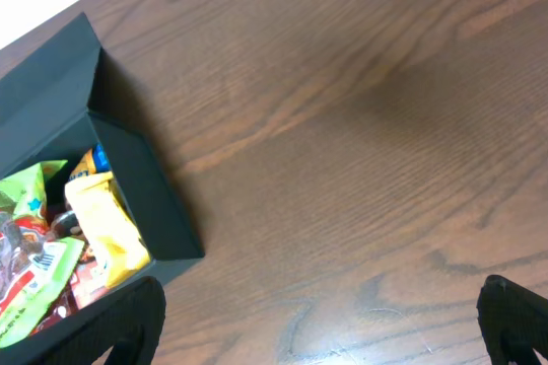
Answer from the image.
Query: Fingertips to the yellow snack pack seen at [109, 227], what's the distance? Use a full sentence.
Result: The yellow snack pack seen at [109, 227] lies roughly 11.5 inches from the fingertips.
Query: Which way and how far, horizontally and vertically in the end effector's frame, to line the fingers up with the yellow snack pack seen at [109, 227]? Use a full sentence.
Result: Aligning the claw with the yellow snack pack seen at [109, 227] in the gripper's own frame takes 7.8 inches to the left and 3.8 inches down.
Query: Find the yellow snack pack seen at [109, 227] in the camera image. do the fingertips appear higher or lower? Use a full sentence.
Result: In the camera image, the fingertips appear lower than the yellow snack pack seen at [109, 227].
